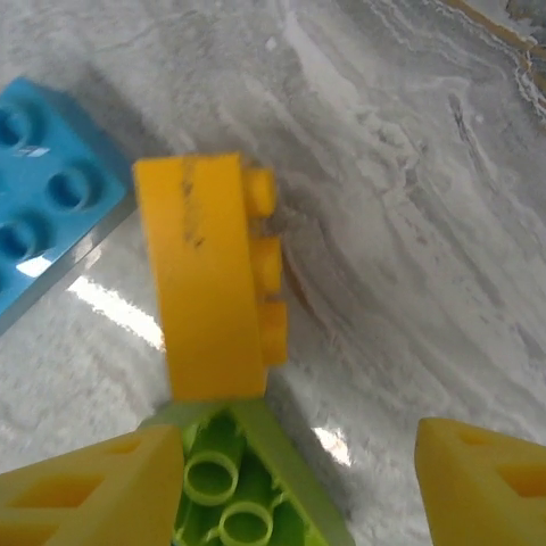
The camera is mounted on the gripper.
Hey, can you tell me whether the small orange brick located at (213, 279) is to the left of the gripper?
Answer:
Yep
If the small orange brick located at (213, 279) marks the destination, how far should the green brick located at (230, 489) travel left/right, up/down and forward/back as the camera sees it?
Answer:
Left 0.0 cm, up 5.0 cm, back 2.1 cm
